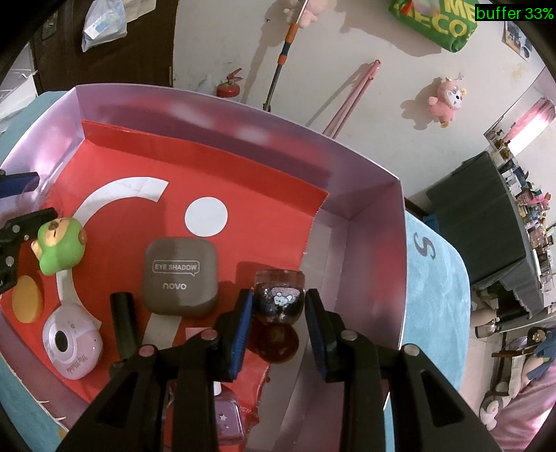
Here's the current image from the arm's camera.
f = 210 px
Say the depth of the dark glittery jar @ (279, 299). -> 4.2 inches
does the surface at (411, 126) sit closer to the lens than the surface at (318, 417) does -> no
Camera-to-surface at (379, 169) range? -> 4.9 inches
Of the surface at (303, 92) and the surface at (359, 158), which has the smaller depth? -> the surface at (359, 158)
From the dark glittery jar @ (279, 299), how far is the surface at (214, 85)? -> 51.6 inches
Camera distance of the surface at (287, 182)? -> 5.8 inches
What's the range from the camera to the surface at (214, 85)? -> 37.3 inches
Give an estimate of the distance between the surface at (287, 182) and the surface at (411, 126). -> 43.8 inches
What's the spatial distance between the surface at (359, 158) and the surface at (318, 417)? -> 6.7 inches
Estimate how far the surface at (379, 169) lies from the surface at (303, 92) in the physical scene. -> 41.1 inches
